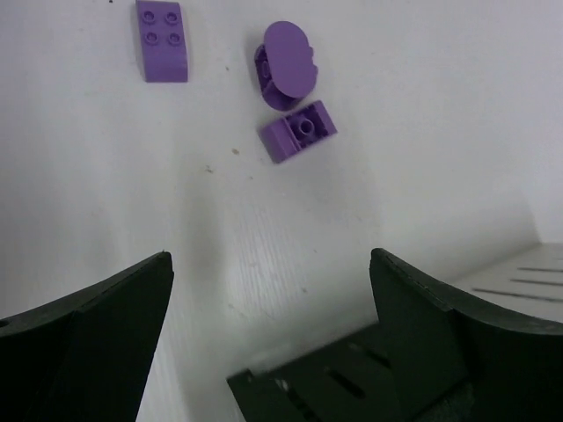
the point at (525, 300) further than 20 centimeters from cam
A: No
B: Yes
Answer: B: Yes
The point at (530, 83) — depth?
A: 26 centimeters
B: 41 centimeters
Answer: B: 41 centimeters
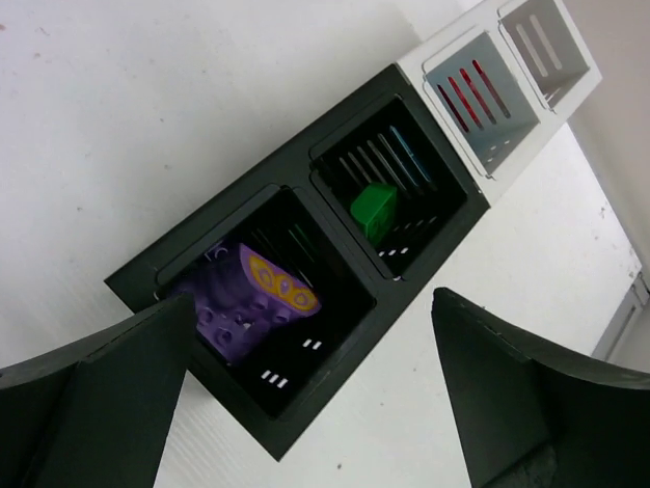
the point at (574, 413) further than 20 centimeters from cam
A: Yes
B: No
Answer: B: No
The point at (183, 161) — depth?
A: 30 centimeters
B: 19 centimeters
Answer: A: 30 centimeters
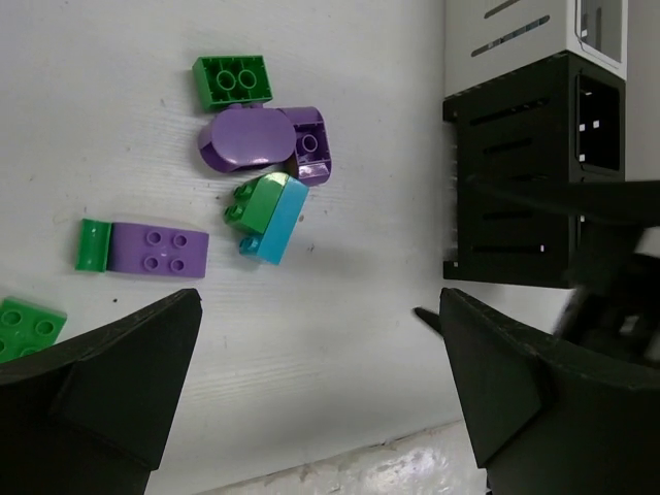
the point at (120, 232) further than 13 centimeters from cam
A: No
B: Yes
Answer: B: Yes
The point at (568, 450) — depth?
A: 15 centimeters
B: 7 centimeters
Answer: B: 7 centimeters
